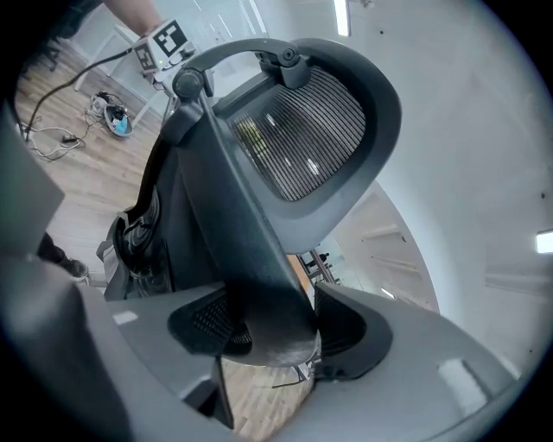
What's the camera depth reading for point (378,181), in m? 1.41 m
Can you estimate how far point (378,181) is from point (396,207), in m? 0.40 m
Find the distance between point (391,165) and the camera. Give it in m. 1.38 m
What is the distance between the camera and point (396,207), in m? 1.29 m
